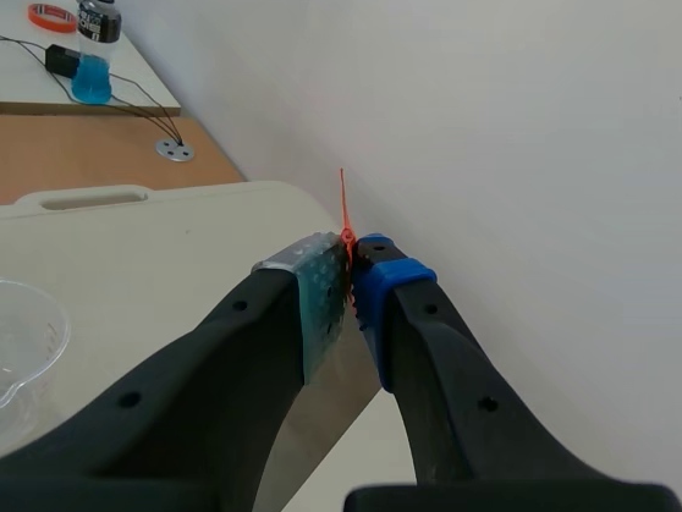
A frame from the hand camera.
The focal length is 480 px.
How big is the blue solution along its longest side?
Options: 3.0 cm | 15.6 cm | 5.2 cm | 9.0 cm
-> 9.0 cm
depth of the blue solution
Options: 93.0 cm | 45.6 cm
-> 93.0 cm
